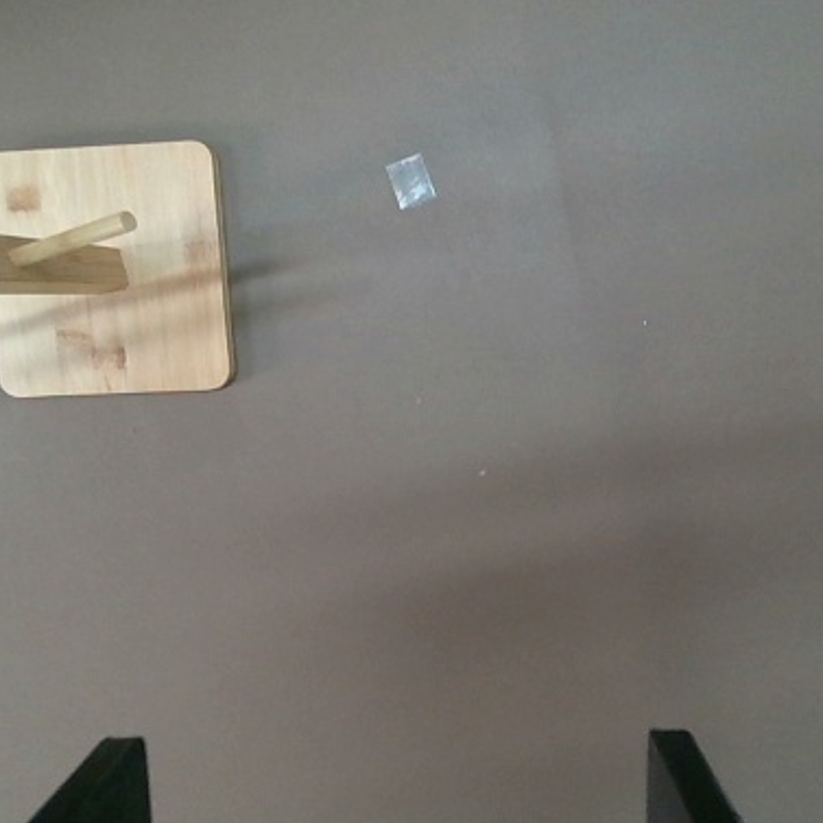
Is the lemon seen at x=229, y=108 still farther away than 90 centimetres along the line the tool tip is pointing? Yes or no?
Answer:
Not in the image
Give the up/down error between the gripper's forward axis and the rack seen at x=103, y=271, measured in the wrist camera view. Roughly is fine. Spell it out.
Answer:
Up by thirteen centimetres
